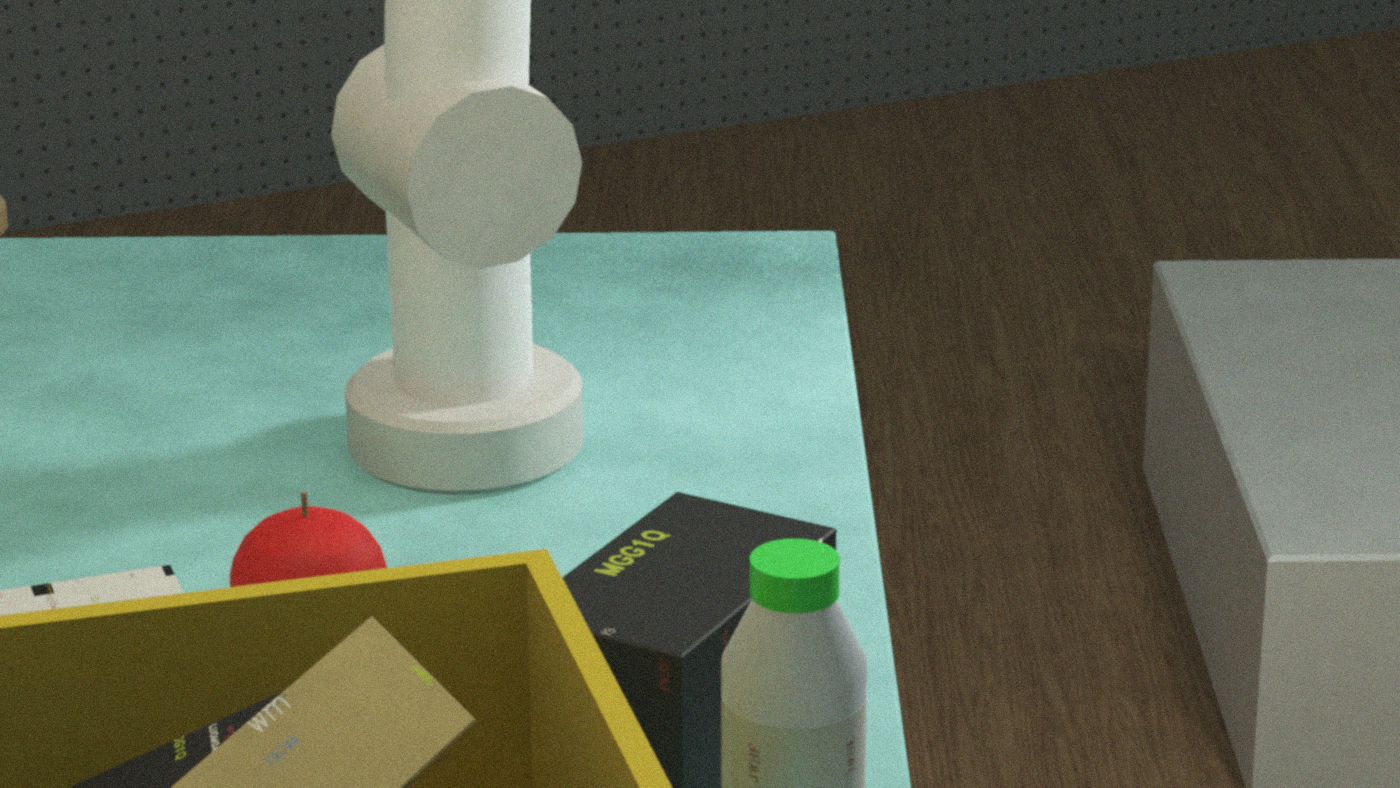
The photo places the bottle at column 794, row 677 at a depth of 43.0 inches.
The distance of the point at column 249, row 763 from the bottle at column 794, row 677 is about 7.8 inches.
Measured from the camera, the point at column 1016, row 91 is 176.5 inches away.
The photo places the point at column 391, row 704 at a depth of 40.1 inches.
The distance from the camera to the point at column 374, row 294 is 65.6 inches.
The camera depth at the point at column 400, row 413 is 56.7 inches.
